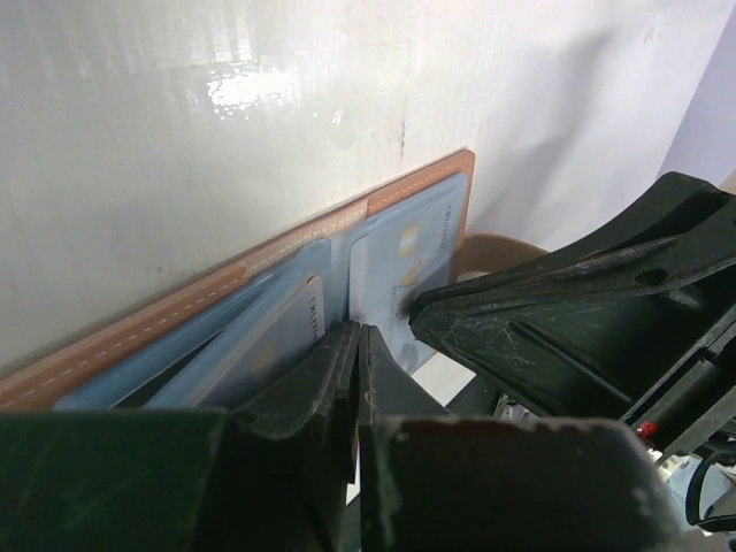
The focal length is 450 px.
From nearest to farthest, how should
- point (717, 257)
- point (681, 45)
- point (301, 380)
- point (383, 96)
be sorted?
point (301, 380), point (383, 96), point (717, 257), point (681, 45)

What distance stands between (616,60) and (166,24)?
0.827 feet

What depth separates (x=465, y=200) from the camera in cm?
17.3

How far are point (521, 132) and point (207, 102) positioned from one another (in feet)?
0.483

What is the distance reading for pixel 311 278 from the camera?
12.0 cm

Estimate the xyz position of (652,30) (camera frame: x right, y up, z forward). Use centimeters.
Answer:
(16.9, 15.1, 26.8)

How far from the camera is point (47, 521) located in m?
0.030

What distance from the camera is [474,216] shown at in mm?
194

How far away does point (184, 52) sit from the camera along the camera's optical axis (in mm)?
76

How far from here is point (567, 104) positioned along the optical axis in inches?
8.54

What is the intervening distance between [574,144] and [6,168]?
0.257 meters

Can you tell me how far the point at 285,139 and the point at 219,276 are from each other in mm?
34

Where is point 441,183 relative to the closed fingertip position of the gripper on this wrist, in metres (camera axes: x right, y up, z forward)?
(0.028, 0.049, 0.005)

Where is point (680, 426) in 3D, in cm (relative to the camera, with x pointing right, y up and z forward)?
(10.7, -5.1, 15.5)

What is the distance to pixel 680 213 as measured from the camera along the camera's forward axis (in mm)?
166

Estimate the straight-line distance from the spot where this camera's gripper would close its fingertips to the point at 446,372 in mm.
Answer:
127

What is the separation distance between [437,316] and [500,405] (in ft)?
0.862

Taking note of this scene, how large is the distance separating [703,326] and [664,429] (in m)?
0.040

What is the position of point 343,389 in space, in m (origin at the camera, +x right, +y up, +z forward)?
(-0.006, -0.023, 0.094)

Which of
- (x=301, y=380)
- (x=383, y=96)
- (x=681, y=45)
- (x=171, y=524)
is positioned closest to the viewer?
(x=171, y=524)

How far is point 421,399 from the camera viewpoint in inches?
3.29

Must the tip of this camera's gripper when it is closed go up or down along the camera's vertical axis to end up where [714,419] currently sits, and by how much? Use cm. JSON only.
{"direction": "down", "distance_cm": 3.1}

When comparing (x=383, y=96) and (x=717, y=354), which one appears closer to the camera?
(x=383, y=96)

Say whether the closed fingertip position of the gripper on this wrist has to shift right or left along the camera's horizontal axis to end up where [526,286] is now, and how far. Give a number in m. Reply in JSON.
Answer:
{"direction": "right", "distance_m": 0.059}

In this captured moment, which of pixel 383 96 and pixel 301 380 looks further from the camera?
pixel 383 96

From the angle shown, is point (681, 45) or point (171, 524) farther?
point (681, 45)

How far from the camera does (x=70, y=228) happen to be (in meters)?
0.075
